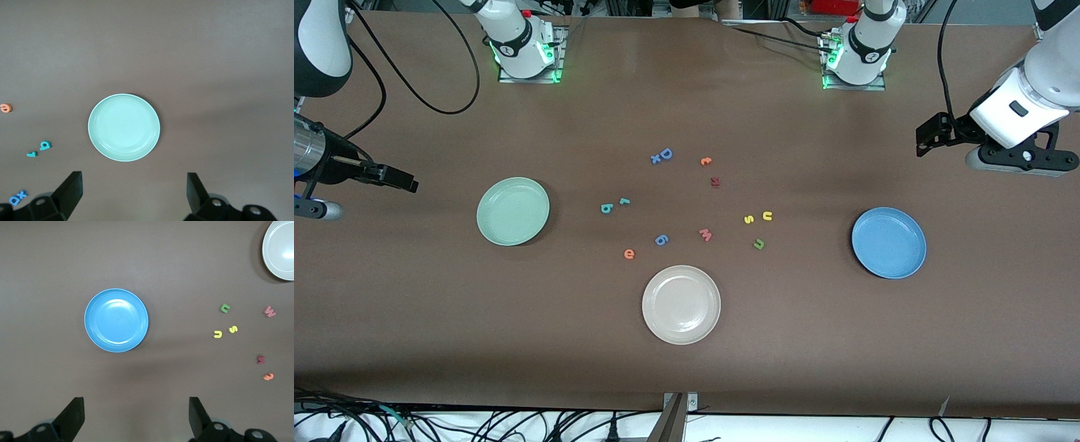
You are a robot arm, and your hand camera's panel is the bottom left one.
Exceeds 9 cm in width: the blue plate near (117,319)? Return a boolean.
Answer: true
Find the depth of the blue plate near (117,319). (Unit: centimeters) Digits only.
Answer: 56.6
